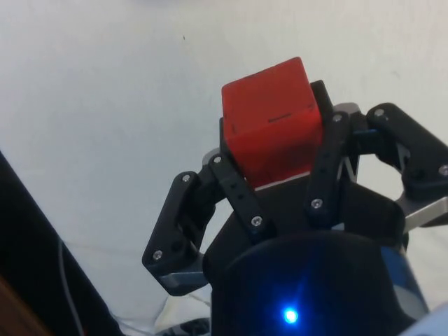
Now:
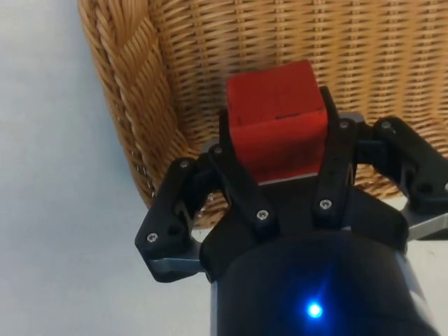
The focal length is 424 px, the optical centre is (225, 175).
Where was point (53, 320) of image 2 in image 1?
[76, 134]
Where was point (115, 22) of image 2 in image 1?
out of view
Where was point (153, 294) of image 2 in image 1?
[154, 109]
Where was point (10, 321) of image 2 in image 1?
[42, 133]
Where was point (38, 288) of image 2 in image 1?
[61, 95]
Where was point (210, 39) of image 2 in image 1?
out of view
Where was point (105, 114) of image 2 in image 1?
out of view
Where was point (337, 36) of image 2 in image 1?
out of view
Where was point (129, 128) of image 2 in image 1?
out of view
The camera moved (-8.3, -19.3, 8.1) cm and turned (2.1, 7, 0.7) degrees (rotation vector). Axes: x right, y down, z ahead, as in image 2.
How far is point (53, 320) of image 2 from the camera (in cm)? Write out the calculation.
Same point in image 1: (76, 134)
Lens distortion: small
Without the rotation = (76, 134) rotated by (-2.1, -7, -0.7) degrees = (15, 150)
Parallax in y = 150 - 320 = -170 px
Pixels from centre = 150 - 175 = -25 px
Depth = (focal length * move down - pixels from centre * move ahead) / parallax = (424 * (-19.3) - (-25) * 8.1) / (-170) = (-8183.2 - (-202.5)) / (-170) = -7980.7 / (-170) = 46.9 cm
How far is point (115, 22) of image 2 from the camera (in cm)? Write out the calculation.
Same point in image 1: out of view, so can't triangulate
Estimated depth ~ 21.9 cm
